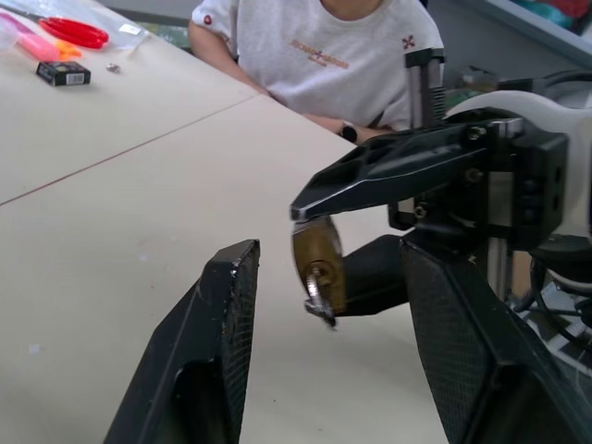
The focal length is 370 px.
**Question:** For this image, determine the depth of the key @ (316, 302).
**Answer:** 86 mm

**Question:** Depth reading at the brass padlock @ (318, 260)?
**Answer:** 86 mm

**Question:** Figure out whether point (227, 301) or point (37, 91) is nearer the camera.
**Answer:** Point (227, 301)

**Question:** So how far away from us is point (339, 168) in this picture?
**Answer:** 100 mm

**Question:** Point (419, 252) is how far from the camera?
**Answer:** 96 mm

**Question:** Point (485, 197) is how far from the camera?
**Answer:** 122 mm

